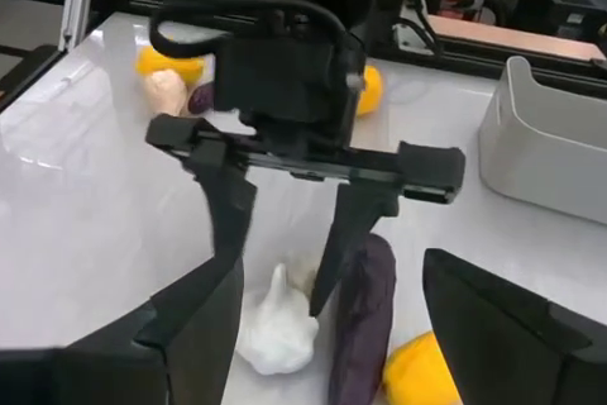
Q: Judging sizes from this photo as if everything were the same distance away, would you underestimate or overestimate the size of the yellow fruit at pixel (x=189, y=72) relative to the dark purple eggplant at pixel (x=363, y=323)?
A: underestimate
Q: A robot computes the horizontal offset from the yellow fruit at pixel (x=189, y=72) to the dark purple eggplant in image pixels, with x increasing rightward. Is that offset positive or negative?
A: positive
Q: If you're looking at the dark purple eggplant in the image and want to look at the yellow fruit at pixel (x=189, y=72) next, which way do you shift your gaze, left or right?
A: left
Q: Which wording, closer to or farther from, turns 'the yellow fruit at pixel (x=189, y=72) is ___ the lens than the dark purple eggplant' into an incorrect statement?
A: closer to
